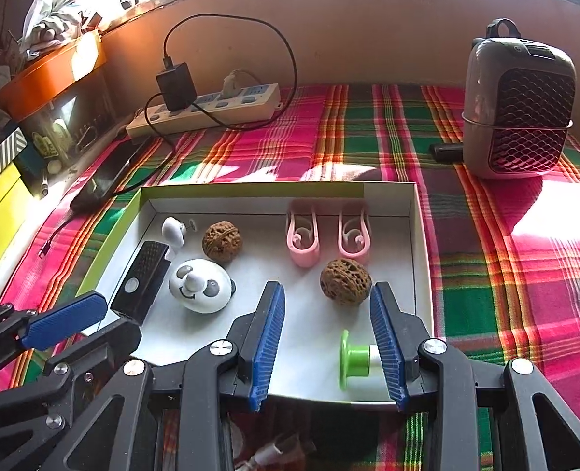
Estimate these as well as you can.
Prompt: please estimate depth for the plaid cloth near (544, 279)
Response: That's 15.5 centimetres.

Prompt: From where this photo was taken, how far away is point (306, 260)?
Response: It's 19.9 centimetres away.

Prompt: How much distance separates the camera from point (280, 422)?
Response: I'd estimate 14.2 centimetres.

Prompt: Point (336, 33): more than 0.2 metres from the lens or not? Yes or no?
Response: yes

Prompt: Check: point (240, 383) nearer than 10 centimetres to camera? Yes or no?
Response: yes

